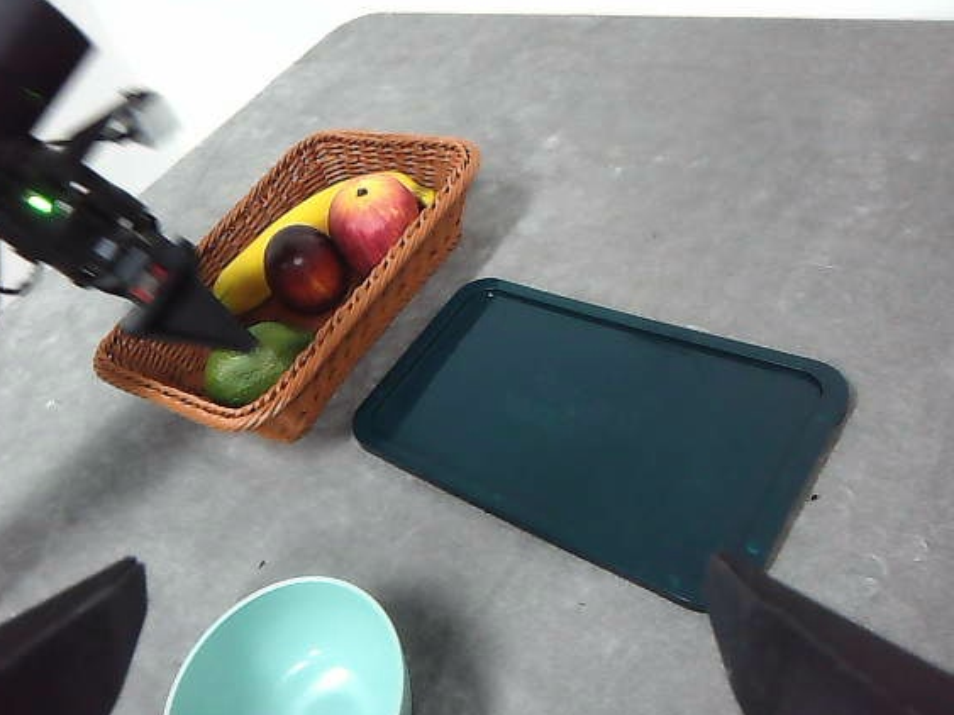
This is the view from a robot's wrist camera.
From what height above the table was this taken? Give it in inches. 14.6
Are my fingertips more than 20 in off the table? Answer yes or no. no
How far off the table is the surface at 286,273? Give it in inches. 2.3
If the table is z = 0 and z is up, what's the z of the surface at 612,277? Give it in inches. 0.0
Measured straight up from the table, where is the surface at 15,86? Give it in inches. 10.1
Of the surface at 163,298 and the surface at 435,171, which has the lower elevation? surface at 435,171
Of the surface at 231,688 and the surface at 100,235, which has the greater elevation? surface at 100,235
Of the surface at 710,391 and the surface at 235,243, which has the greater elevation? surface at 235,243
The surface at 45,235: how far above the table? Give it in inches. 7.7
